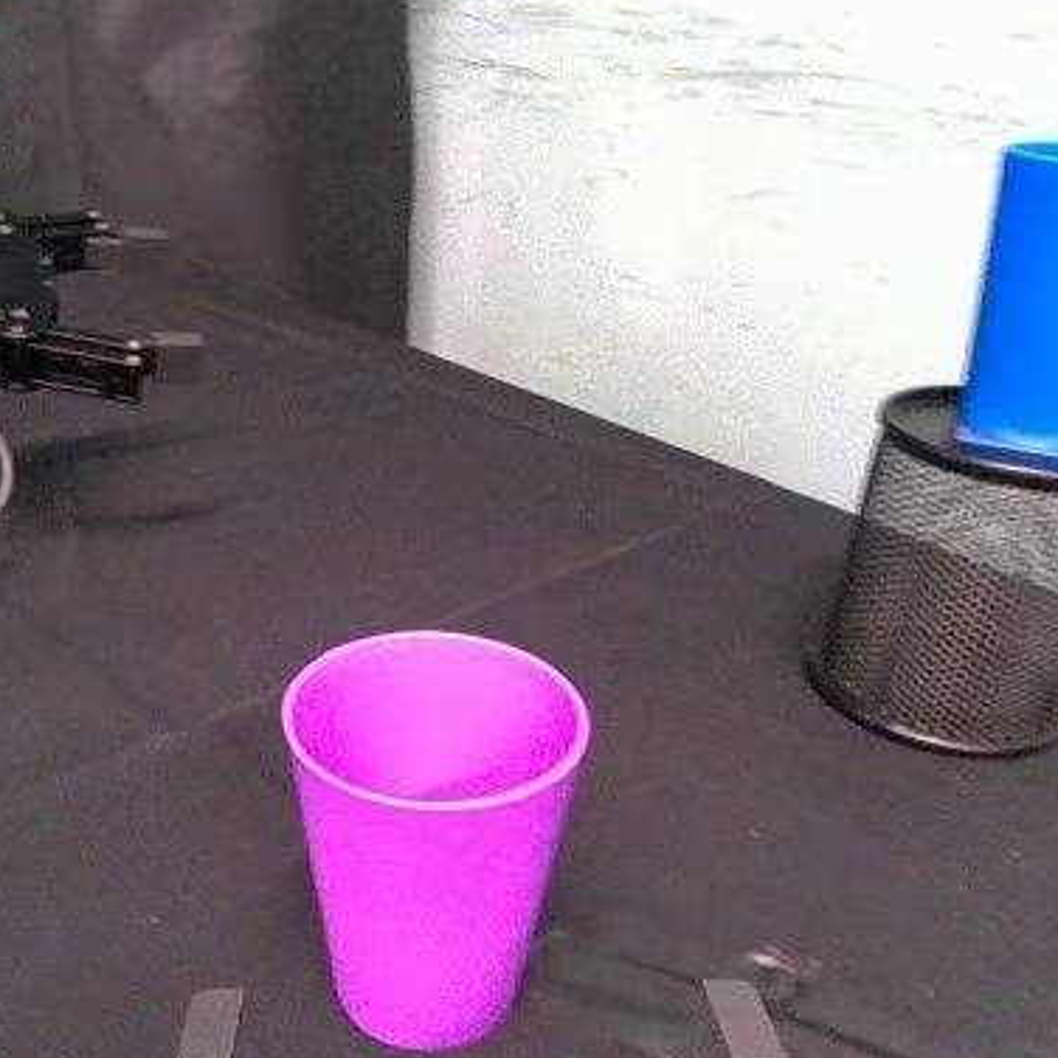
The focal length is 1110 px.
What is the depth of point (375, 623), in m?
0.430
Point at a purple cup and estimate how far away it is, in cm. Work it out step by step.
Position in the image: (440, 741)
Edges: (418, 631), (496, 1025)
Size in pixels = sqrt((496 - 418)**2 + (1025 - 631)**2) = 402 px
Actual size ~ 9.4 cm
Distance from the camera = focal length * actual size / size in pixels = 1110 * 9.4 / 402 = 26.0 cm
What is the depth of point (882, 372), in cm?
76.7
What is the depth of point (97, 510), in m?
0.507
